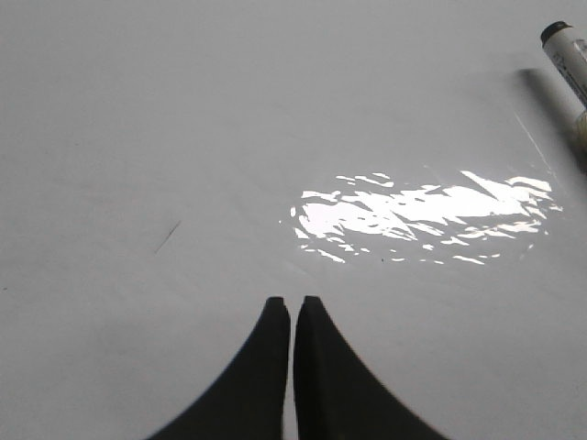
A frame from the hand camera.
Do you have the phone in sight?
no
